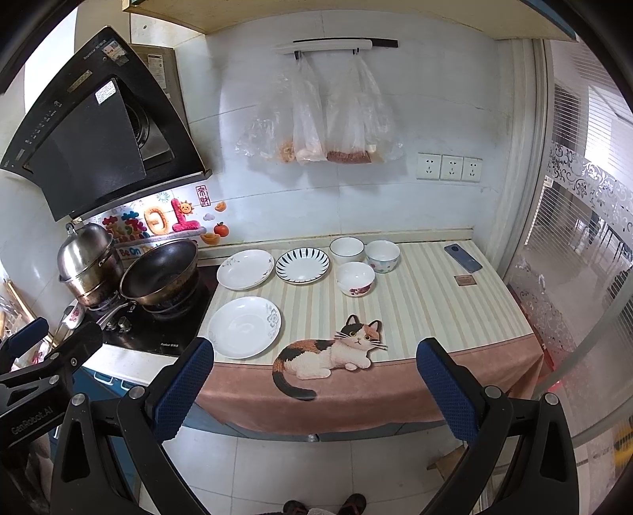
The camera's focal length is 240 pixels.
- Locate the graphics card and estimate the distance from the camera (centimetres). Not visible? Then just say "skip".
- skip
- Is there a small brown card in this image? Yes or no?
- yes
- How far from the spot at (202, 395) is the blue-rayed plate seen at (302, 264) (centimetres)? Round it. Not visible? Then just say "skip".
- approx. 53 cm
